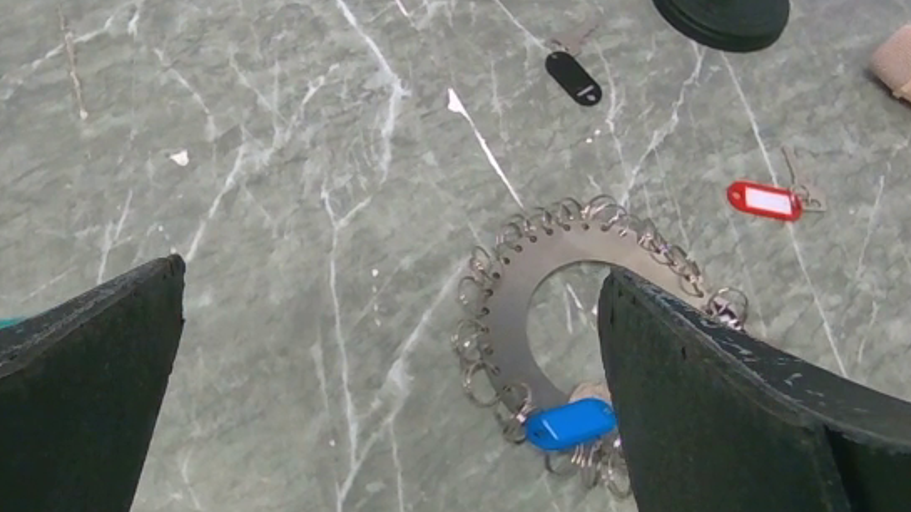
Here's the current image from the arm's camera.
Input: If this photo were flipped vertically, would the blue key at (572,424) appear on the left or right side of the gripper?
Output: Right
Input: Scanning the photo from the right edge inward, does the red-tagged key at (764,199) show up later than the blue key at (572,424)?
Output: No
Input: Which side should I shove the red-tagged key at (764,199) from, left or right, so it slides out of the frame across the closer side edge?
Output: Left
